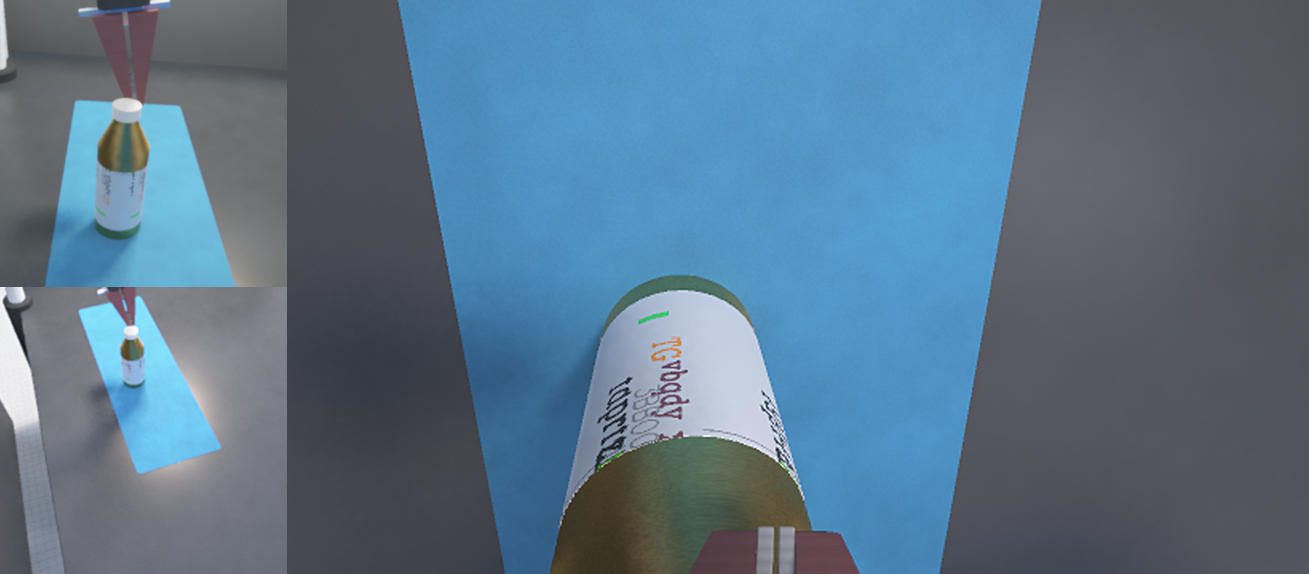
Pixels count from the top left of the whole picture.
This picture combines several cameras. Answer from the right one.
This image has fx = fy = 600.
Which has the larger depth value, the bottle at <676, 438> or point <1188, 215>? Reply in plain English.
It's point <1188, 215>.
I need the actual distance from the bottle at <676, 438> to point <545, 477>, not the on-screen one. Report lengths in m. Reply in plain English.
I'd say 0.140 m.
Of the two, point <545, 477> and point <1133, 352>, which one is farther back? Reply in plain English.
Point <1133, 352> lies farther out.
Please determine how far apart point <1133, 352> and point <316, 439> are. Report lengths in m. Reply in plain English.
Looks like 0.334 m.
